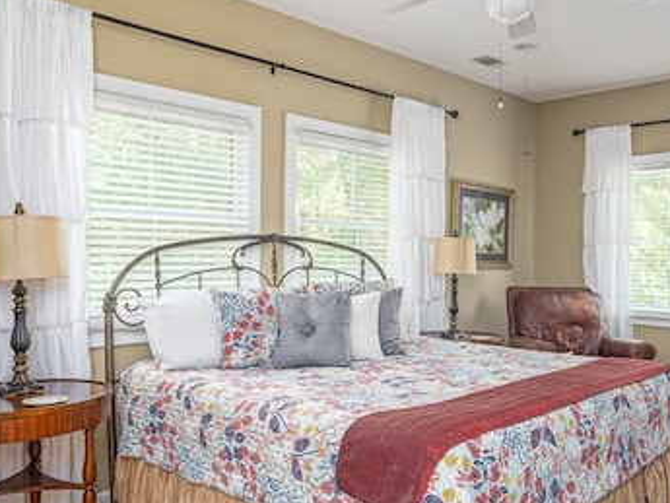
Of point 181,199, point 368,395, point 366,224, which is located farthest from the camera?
point 366,224

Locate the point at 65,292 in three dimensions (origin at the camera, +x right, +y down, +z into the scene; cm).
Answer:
(-128, 20, 322)

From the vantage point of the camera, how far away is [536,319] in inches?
202

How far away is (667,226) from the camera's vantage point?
5.24 metres

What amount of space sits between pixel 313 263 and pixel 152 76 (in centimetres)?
150

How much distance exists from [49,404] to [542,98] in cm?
512

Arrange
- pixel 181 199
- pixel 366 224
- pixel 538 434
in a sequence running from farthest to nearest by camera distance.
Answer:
pixel 366 224, pixel 181 199, pixel 538 434

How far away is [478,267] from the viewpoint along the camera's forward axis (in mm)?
5605

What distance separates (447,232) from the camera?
5279mm

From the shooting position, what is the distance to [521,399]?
230cm

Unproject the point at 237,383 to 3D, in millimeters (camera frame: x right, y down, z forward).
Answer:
(-398, 562, 2731)

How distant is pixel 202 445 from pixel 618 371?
1.89 m

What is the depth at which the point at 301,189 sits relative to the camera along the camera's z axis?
14.1 feet

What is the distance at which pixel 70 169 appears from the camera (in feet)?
10.6

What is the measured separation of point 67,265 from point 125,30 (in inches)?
51.9

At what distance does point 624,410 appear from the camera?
2556mm

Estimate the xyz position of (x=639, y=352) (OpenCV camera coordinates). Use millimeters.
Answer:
(2279, 754, 4457)

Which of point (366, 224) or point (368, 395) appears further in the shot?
point (366, 224)

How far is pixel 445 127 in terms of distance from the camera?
17.3 feet

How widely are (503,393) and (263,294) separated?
1439mm

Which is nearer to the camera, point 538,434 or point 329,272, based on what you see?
point 538,434

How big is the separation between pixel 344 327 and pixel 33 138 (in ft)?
5.60

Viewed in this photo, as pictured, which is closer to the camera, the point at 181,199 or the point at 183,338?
the point at 183,338
